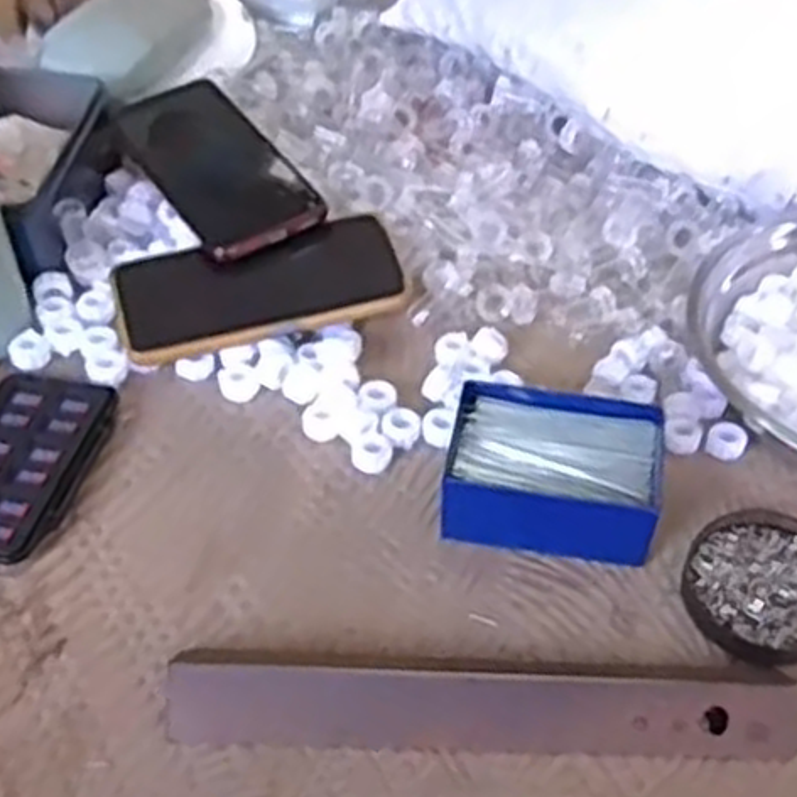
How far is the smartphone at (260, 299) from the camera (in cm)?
65.4
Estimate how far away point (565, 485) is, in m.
0.576
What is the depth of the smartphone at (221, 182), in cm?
70.6
